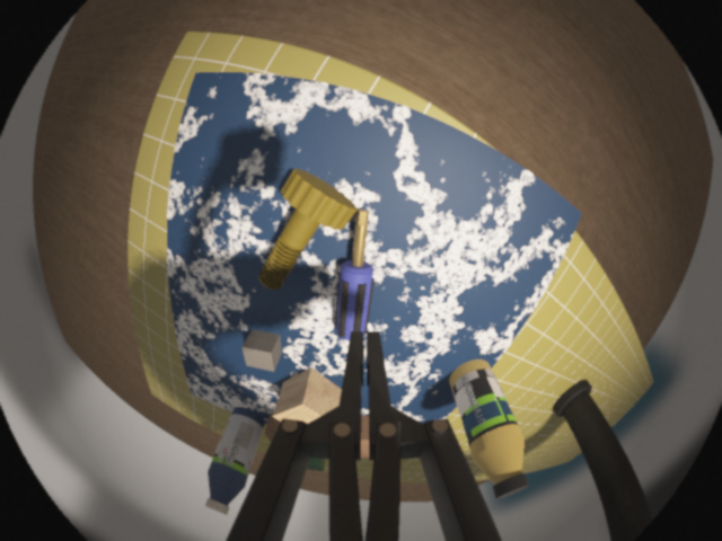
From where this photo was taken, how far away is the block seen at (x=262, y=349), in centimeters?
19.8 cm
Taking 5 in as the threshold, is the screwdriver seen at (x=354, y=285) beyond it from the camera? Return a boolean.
true
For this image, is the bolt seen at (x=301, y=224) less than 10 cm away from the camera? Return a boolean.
false
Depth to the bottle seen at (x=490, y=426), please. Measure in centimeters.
15.7 cm
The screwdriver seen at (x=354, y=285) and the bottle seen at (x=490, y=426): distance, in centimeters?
17.3 cm
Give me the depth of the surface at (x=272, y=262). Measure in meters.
0.156 m
